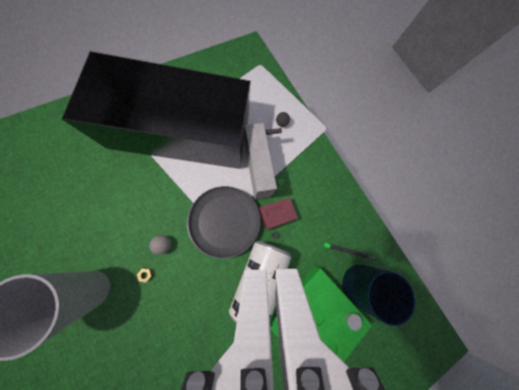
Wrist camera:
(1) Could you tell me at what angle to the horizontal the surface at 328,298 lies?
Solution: roughly 0°
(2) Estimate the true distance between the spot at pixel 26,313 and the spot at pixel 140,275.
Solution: roughly 13 cm
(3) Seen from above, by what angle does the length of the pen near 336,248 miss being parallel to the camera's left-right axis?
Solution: roughly 14°
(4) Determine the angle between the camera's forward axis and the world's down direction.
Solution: roughly 14°
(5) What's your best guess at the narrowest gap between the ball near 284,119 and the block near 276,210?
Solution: roughly 16 cm
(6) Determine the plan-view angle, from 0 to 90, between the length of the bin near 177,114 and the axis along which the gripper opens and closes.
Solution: roughly 8°
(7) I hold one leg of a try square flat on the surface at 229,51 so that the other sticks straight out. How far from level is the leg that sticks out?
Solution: roughly 90°
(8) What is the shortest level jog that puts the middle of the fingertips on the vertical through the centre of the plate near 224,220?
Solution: roughly 7 cm
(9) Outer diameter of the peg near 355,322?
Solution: roughly 2 cm
